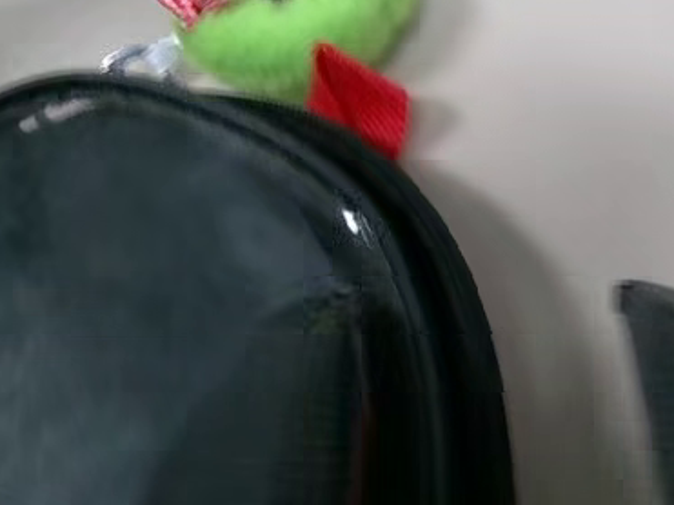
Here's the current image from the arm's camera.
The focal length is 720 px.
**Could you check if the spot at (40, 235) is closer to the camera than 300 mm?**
yes

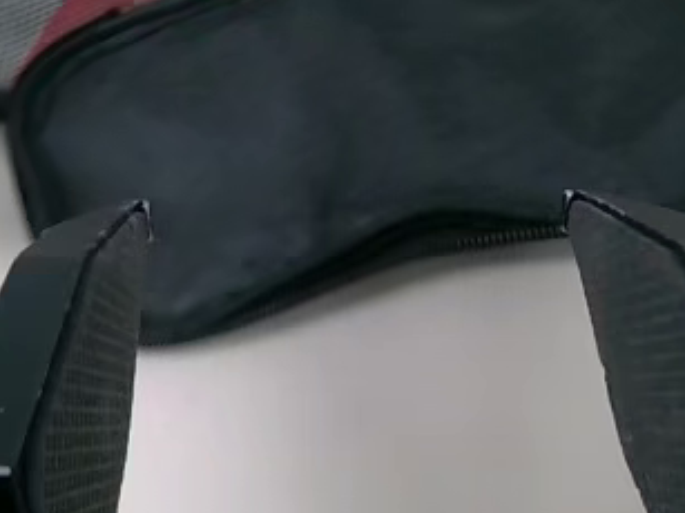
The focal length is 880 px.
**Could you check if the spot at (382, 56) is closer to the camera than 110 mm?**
no

